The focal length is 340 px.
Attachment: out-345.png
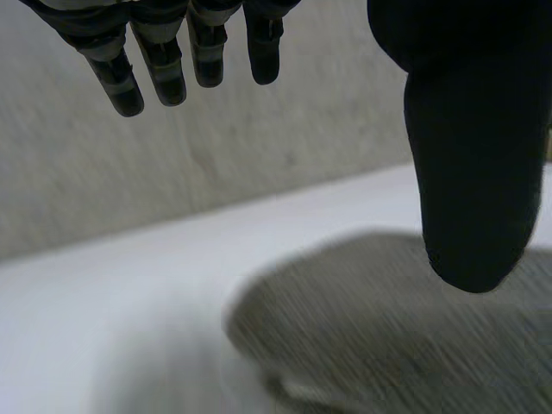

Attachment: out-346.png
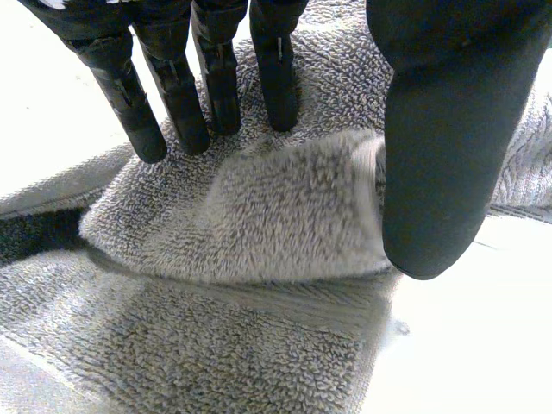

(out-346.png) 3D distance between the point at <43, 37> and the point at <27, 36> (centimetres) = 2.1
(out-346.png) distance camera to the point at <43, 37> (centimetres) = 56.0
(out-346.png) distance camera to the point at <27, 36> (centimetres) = 54.9
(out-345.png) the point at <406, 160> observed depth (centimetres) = 81.7
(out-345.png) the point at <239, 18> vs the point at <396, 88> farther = point at <396, 88>
